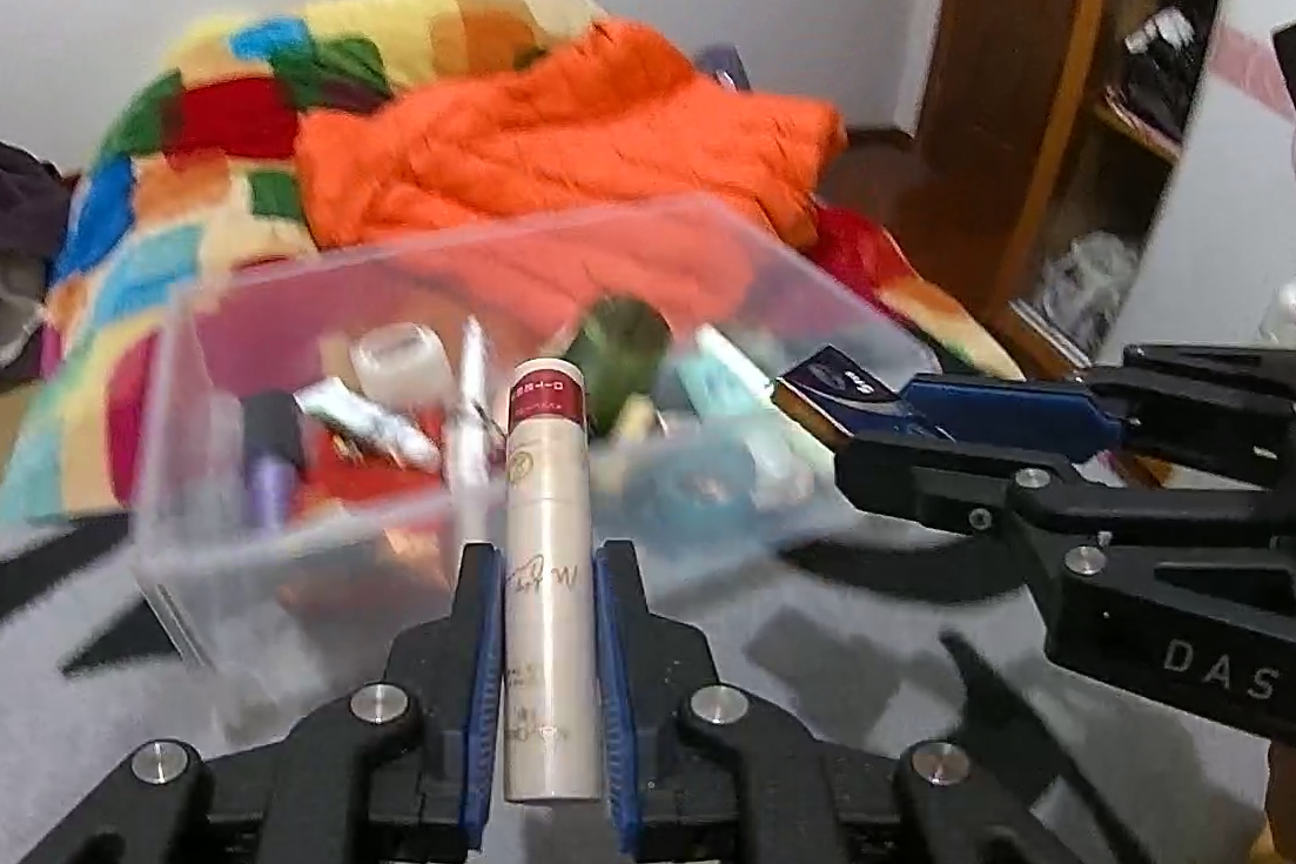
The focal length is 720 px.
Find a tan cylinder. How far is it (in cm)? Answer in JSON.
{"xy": [555, 763], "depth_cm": 9.6}
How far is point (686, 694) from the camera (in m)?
0.080
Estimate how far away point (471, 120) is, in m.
0.590
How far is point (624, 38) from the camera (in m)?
0.668
